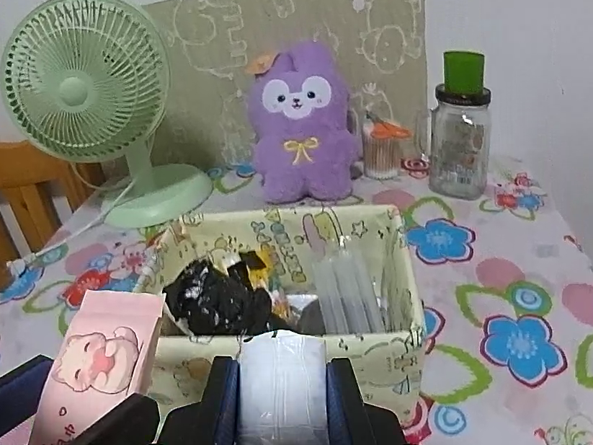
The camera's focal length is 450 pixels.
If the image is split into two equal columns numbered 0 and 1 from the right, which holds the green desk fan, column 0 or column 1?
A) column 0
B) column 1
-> B
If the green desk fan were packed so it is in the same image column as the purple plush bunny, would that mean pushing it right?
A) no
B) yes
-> B
